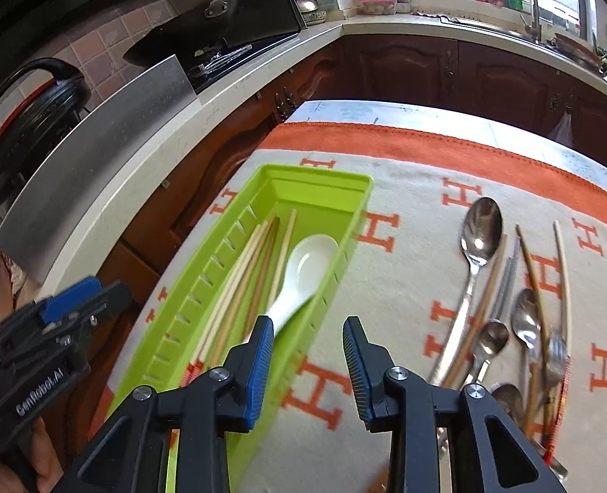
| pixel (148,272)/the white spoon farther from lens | Pixel (148,272). |
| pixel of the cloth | (402,267) |
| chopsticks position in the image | (249,267) |
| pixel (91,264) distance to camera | 0.211 m. |
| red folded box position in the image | Not in the image. |
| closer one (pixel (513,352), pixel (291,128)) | Pixel (513,352). |
